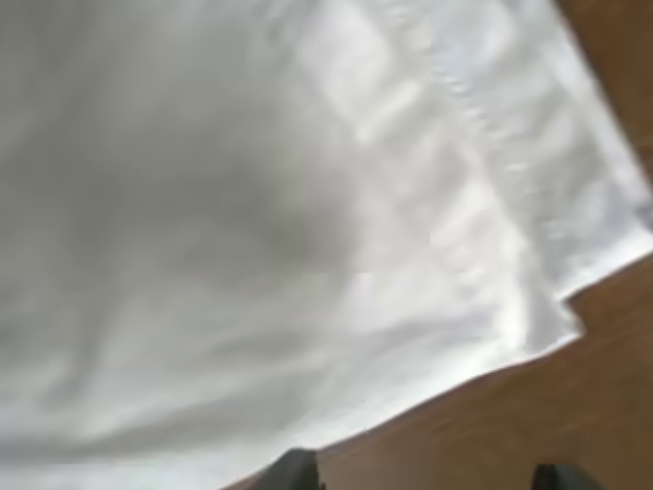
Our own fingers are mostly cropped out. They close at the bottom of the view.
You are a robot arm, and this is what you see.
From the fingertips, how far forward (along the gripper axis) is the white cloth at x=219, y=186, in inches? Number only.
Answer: 3.1
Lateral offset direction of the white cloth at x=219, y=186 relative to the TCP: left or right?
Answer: left
